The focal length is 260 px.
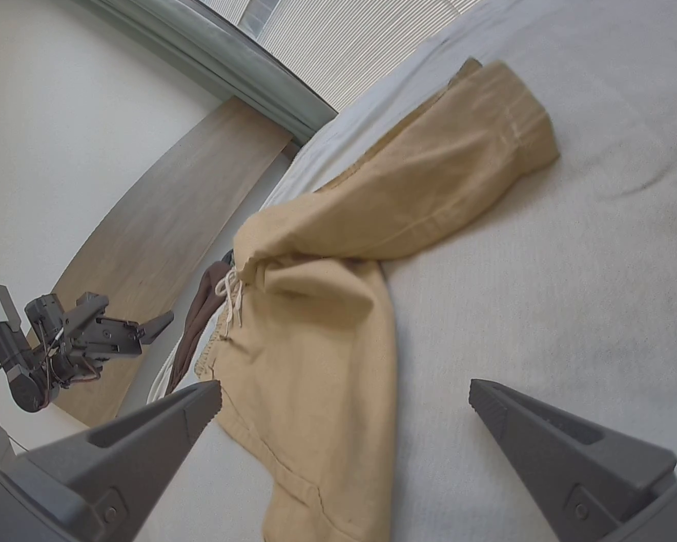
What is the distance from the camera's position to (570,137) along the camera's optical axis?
109 mm

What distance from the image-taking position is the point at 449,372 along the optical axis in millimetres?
111

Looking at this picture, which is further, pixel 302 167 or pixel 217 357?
pixel 302 167

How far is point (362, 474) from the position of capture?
0.343 ft

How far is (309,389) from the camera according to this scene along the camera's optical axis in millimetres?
177

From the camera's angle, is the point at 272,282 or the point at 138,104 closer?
the point at 272,282

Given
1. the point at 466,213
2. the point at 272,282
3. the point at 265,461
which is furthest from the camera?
the point at 272,282

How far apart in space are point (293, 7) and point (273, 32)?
0.167 metres

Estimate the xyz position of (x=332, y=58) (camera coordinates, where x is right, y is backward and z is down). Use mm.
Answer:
(-33, -986, -964)

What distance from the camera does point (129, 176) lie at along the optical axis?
33.98 inches

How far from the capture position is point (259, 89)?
1.051m

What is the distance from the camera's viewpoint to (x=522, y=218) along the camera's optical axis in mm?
118

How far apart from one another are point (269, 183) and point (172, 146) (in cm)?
48.8

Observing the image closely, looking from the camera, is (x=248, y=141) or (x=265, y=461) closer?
(x=265, y=461)

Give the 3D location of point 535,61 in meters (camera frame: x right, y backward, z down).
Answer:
(0.186, -0.165, -0.194)

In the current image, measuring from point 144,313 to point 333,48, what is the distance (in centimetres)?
131.1

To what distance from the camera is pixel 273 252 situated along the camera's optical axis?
0.227 m

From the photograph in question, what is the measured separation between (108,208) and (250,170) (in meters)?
0.616

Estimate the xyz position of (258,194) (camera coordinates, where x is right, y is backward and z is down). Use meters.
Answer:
(-0.385, -1.198, -0.361)

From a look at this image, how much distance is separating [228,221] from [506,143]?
3.688ft

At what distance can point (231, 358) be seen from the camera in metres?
0.316

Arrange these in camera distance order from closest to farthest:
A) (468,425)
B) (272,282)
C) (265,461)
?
(468,425) < (265,461) < (272,282)

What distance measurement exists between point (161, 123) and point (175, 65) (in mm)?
413
